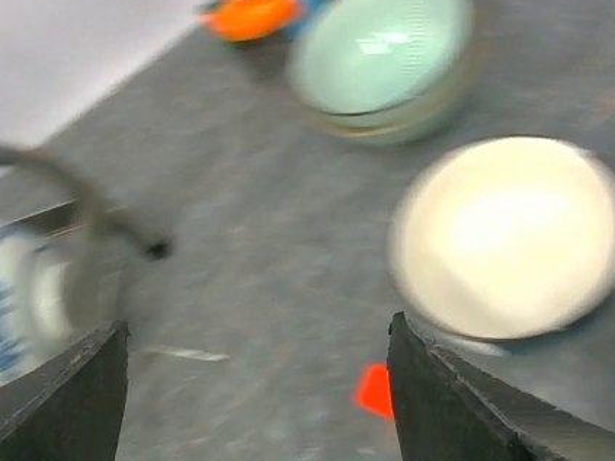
Between the spot at pixel 295,208 and the spot at pixel 527,247, the greater distance from the camera belongs to the spot at pixel 295,208.
Along the camera's viewing axis, the spot at pixel 529,210 is 13.1 in out.
The distance separating the spot at pixel 529,210 and the spot at pixel 295,208 is roughly 7.1 in.
Relative to the camera, the spot at pixel 306,423 sits at a depth of 15.1 in.
